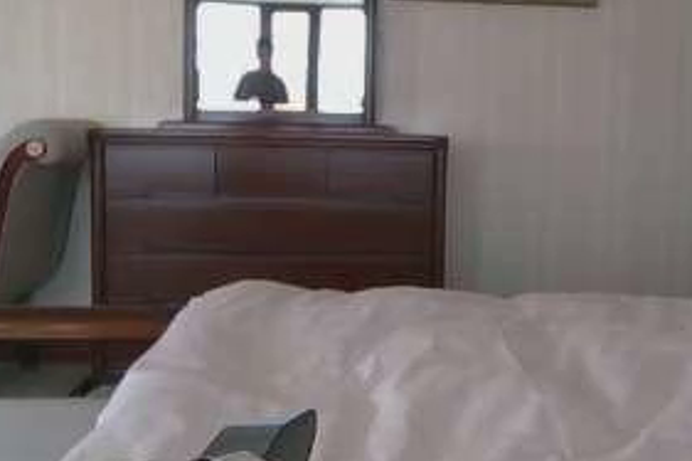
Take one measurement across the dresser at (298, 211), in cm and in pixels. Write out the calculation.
Physical size ≈ 113.0 cm
Edge pixels: (95, 218), (445, 206)
Size in pixels = √((445 − 95)² + (218 − 206)²) = 350 px
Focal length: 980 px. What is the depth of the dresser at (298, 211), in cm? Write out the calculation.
Depth = focal length × physical size ÷ size in pixels = 980 × 113.0 ÷ 350 = 316.4 cm
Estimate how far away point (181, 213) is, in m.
3.160
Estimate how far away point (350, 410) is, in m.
1.062
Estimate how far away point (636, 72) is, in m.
3.854
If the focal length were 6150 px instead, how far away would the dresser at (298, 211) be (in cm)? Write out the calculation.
Depth = focal length × physical size ÷ size in pixels = 6150 × 113.0 ÷ 350 = 1985.6 cm
